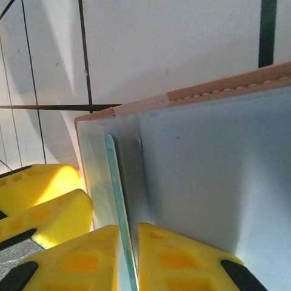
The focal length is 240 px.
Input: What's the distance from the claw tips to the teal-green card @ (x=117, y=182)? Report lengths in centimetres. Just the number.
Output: 3.3
